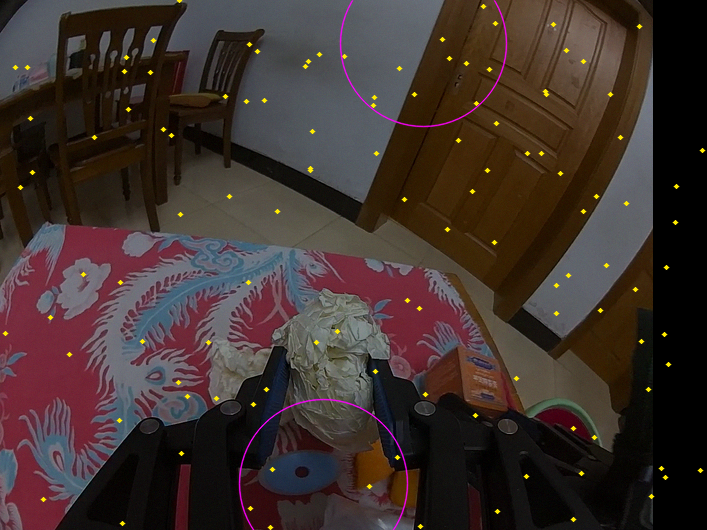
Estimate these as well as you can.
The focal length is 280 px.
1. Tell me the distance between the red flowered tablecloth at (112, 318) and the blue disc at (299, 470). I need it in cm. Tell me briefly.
About 18.4 cm.
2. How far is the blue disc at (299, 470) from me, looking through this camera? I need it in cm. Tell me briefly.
Roughly 13.6 cm from the viewpoint.
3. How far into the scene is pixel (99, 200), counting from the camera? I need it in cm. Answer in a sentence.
It's about 109.7 cm away.
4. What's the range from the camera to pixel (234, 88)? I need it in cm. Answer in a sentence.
It's about 131.0 cm away.
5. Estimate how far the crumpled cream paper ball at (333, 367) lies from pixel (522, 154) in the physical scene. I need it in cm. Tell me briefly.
Best guess: 148.4 cm.
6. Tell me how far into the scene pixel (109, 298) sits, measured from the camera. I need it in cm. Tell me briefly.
Roughly 18.6 cm from the viewpoint.
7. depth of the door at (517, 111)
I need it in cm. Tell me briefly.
Roughly 97.0 cm from the viewpoint.
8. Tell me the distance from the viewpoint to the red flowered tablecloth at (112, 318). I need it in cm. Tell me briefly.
17.5 cm from the camera.
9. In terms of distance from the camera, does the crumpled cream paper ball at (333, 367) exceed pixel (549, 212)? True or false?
False.
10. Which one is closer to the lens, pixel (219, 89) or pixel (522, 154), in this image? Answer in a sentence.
That's pixel (522, 154).
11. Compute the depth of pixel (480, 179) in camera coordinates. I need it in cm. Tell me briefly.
Approximately 124.8 cm.
